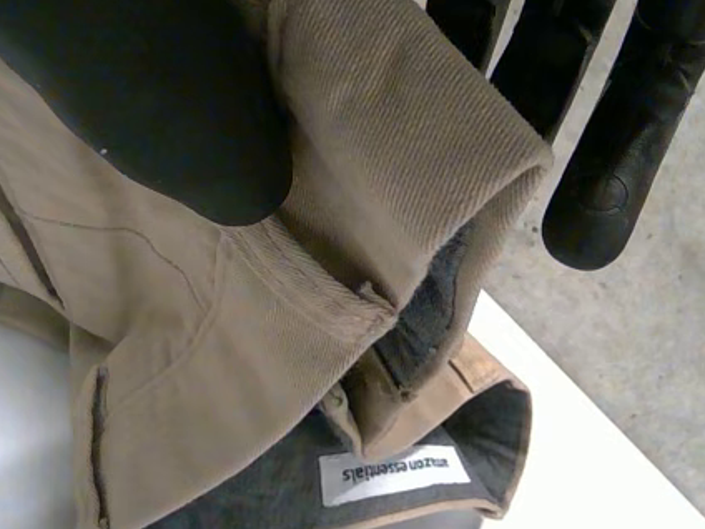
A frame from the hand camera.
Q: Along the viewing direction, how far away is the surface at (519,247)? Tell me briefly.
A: I'd estimate 627 mm.
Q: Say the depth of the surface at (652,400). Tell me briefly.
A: 588 mm, roughly.
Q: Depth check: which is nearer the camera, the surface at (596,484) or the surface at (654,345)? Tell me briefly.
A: The surface at (596,484) is the nearer one.
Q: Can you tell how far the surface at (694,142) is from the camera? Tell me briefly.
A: I'd say 546 mm.
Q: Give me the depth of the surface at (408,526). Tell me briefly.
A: The camera is 301 mm from the surface at (408,526).
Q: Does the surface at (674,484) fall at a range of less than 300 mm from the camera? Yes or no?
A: no
